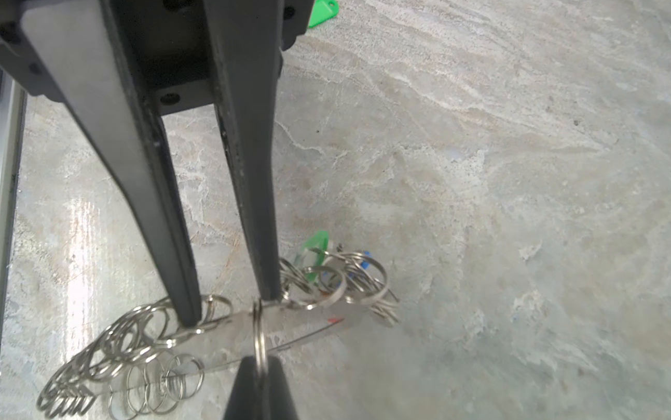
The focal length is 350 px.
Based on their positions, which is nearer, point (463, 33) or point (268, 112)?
point (268, 112)

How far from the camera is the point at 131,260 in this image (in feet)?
0.718

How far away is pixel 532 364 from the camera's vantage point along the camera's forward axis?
0.945 feet

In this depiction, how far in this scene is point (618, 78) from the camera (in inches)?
16.13

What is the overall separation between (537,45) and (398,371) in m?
0.334

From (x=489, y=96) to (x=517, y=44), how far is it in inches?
3.04

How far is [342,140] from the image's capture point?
0.969 ft

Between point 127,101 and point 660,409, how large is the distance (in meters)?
0.383

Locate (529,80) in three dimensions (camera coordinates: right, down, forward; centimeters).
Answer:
(18.0, -11.9, 37.6)

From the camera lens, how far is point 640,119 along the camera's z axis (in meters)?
0.398

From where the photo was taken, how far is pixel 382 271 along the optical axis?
0.880 ft

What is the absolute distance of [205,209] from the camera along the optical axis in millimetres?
243

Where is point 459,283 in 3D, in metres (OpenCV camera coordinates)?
(0.085, 0.049, 0.289)

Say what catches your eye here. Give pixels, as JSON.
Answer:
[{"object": "loose green key", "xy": [323, 11]}]

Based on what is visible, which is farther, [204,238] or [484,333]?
[484,333]

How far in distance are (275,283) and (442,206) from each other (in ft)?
0.768

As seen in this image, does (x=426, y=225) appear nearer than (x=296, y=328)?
No

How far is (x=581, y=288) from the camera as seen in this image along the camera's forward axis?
0.320 m
